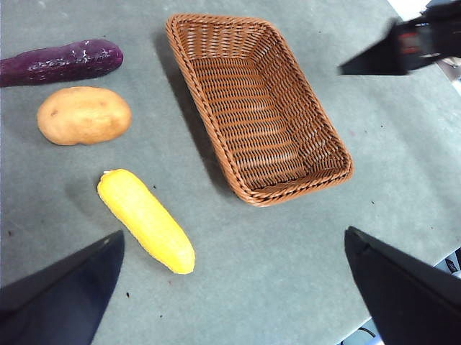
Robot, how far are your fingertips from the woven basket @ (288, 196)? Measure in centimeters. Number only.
26
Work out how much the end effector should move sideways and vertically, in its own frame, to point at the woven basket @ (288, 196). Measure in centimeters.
right by 6 and down by 9
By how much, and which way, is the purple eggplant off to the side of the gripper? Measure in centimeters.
left by 20
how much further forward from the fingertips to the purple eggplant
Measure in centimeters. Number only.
29
